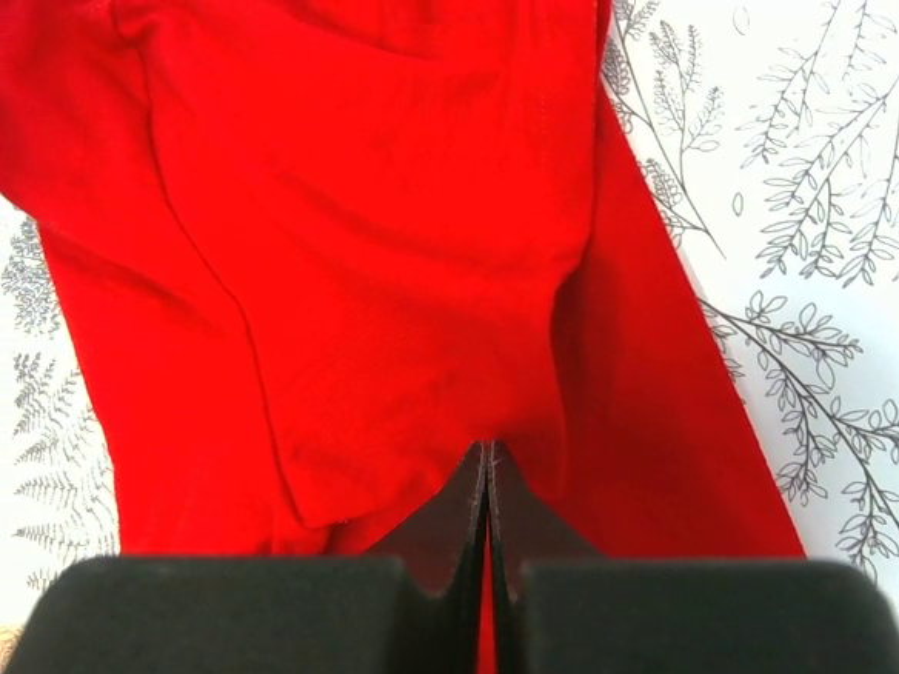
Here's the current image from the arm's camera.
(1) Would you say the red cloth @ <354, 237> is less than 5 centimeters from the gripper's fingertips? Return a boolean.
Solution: false
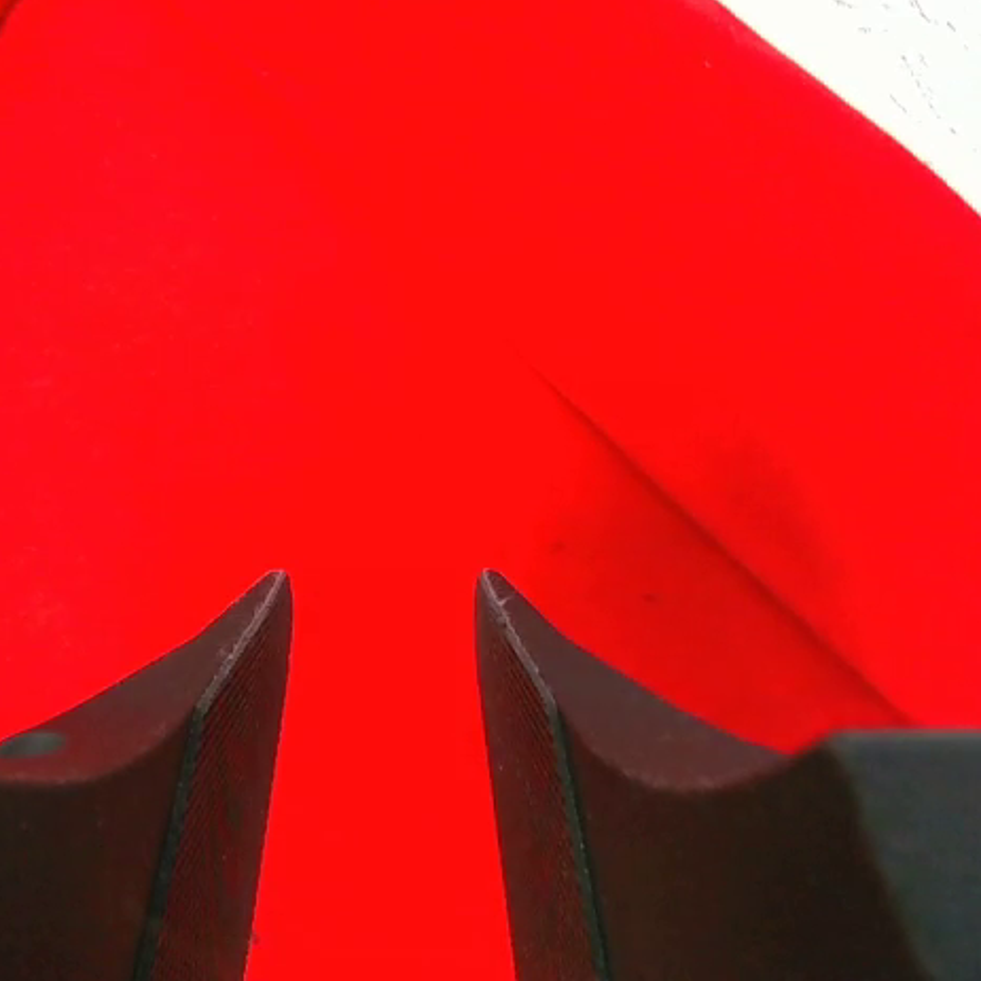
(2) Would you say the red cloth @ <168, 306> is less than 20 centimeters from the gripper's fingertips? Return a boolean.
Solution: true
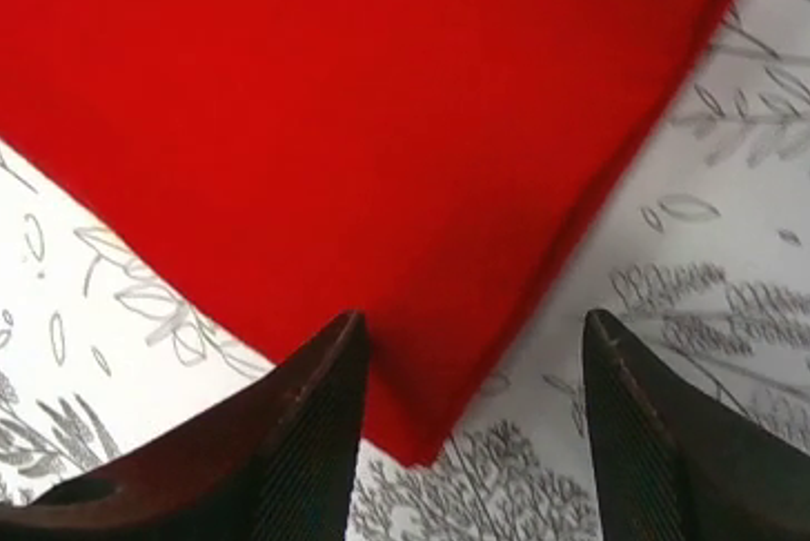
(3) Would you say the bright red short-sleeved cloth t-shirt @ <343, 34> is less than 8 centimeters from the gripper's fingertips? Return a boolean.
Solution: true
